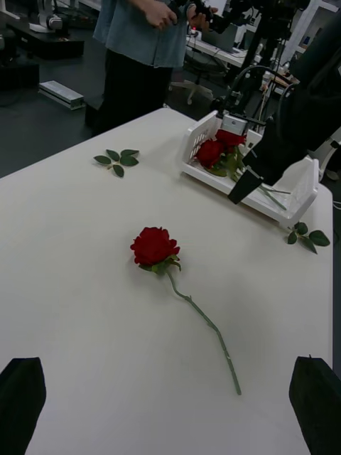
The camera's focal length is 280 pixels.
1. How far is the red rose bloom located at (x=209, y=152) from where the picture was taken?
Close to 796 mm.
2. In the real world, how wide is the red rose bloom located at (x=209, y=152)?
Somewhere near 63 mm.
